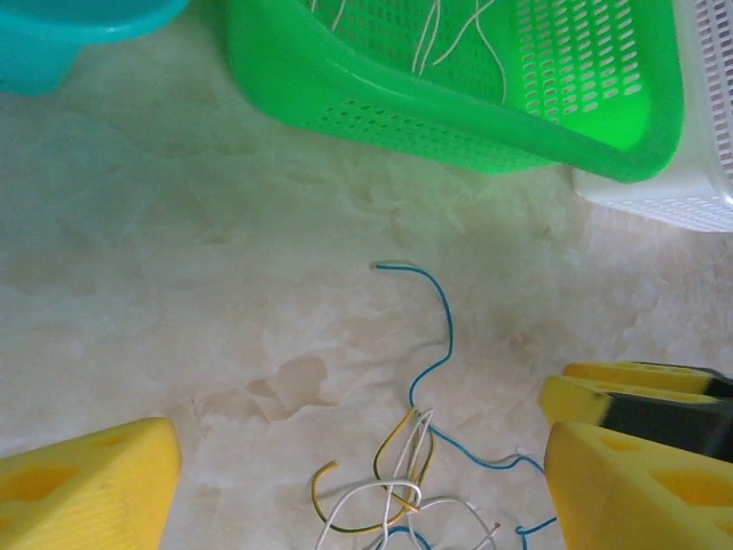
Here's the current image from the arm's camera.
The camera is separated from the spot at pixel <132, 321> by 18 centimetres.
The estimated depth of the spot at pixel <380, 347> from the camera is 24 centimetres.
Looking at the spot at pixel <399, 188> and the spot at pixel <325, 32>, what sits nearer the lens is the spot at pixel <325, 32>.
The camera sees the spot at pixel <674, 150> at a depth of 24 centimetres.
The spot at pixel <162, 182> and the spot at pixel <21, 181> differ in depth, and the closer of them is the spot at pixel <21, 181>.
